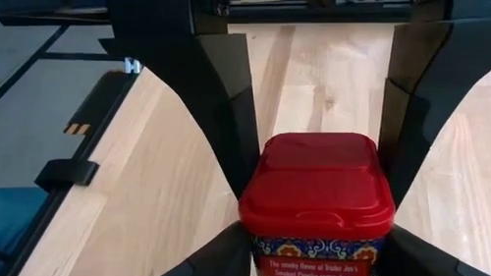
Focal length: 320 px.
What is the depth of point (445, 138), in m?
0.296
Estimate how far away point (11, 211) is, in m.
0.564
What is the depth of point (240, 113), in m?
0.108
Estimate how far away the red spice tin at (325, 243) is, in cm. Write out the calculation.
Real size ~ 3.7 cm
Opposite edges: (254, 243), (383, 243)
Size in the image = 383 - 254 = 129 px
Distance = focal length * real size / size in the image = 320 * 3.7 / 129 = 9.2 cm
